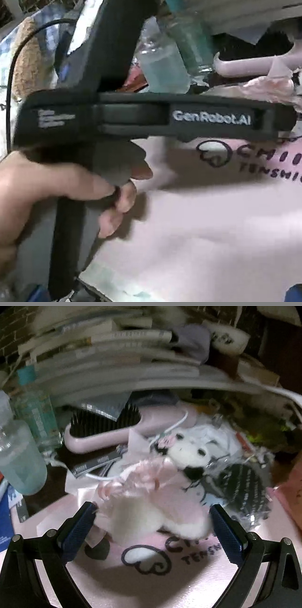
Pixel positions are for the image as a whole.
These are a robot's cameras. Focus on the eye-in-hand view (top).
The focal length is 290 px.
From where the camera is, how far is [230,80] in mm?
315

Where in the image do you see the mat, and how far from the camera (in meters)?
[263, 242], 0.144 meters

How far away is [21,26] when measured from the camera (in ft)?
1.11

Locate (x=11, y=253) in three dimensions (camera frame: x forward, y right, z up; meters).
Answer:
(0.155, -0.088, -0.059)

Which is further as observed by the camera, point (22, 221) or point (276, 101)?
point (276, 101)

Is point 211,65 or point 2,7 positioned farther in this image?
point 2,7

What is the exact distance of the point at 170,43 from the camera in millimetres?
310

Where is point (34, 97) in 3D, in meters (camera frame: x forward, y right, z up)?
(0.117, -0.050, 0.025)

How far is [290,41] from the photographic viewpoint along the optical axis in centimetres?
27.1

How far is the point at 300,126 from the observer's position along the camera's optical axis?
211 mm

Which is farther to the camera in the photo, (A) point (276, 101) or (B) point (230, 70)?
(B) point (230, 70)

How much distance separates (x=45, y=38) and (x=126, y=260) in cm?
32.5

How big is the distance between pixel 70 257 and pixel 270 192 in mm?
134

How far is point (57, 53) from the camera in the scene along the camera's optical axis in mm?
375

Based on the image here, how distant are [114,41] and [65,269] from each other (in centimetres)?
13.6

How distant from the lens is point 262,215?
159 mm

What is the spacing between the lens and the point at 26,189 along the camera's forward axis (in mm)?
140
